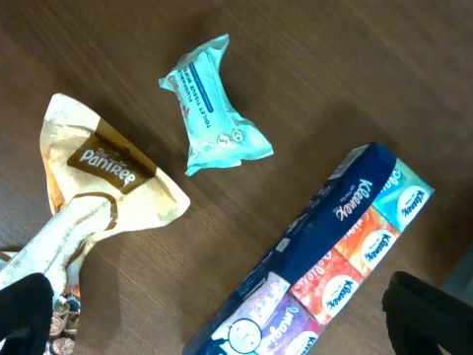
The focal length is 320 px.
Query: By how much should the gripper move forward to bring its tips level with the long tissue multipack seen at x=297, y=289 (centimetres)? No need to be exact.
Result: 13 cm ahead.
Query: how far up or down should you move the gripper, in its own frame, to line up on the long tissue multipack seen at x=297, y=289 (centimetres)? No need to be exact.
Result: You'd move 13 cm down.
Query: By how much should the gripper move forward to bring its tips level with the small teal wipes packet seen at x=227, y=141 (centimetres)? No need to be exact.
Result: 20 cm ahead.
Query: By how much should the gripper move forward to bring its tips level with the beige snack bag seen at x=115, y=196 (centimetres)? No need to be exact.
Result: 17 cm ahead.
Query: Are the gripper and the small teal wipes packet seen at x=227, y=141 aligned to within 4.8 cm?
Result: Yes.
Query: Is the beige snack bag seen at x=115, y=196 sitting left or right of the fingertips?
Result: The beige snack bag seen at x=115, y=196? left.
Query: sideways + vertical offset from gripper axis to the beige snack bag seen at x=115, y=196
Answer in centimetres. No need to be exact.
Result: Shift 10 cm left and 6 cm down.
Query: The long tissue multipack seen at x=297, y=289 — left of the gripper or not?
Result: No.
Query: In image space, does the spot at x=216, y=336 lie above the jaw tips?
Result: No.
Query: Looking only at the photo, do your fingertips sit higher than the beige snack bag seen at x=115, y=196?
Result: No.
